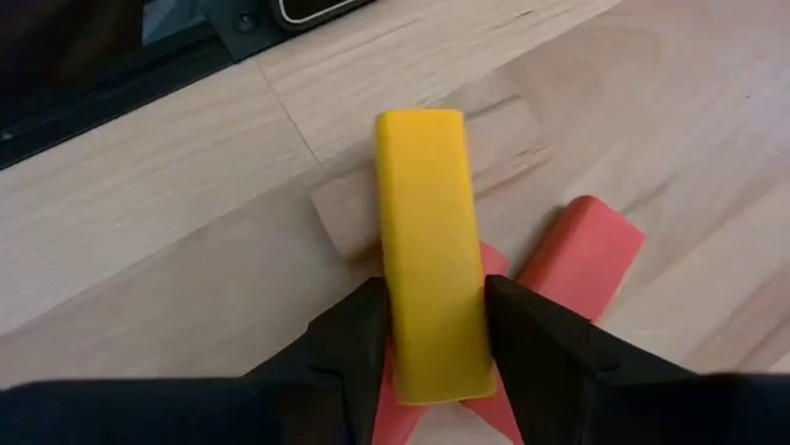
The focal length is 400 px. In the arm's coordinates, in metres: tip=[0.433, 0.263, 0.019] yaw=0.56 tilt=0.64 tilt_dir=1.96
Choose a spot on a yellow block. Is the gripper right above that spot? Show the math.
Yellow block: at (426, 260)
Going straight down, the gripper lands at: (435, 292)
Error right in the image ≈ -0.006 m
Error up in the image ≈ 0.006 m
Image right, in the arm's axes = (cos(yaw), sin(yaw)) = (cos(0.56), sin(0.56)) = (0.847, 0.531)
Image up, in the arm's axes = (-sin(yaw), cos(yaw)) = (-0.531, 0.847)
Move = error right * image right + error up * image up = -0.006 * (0.847, 0.531) + 0.006 * (-0.531, 0.847) = (-0.008, 0.002) m
New position = tip + move = (0.433, 0.263) + (-0.008, 0.002) = (0.425, 0.265) m
Length of the move = sqrt((-0.008)^2 + 0.002^2) = 0.008 m
Lined up (within 0.02 m)? 0.008 < 0.02, so yes
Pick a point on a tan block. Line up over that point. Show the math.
Tan block: at (352, 204)
Going straight down, the gripper lands at: (435, 292)
Error right in the image ≈ -0.023 m
Error up in the image ≈ 0.023 m
Image right, in the arm's axes = (cos(yaw), sin(yaw)) = (cos(0.56), sin(0.56)) = (0.847, 0.531)
Image up, in the arm's axes = (-sin(yaw), cos(yaw)) = (-0.531, 0.847)
Move = error right * image right + error up * image up = -0.023 * (0.847, 0.531) + 0.023 * (-0.531, 0.847) = (-0.032, 0.007) m
New position = tip + move = (0.433, 0.263) + (-0.032, 0.007) = (0.401, 0.270) m
Length of the move = sqrt((-0.032)^2 + 0.007^2) = 0.033 m
Already lined up (within 0.02 m)? 0.033 >= 0.02, so no
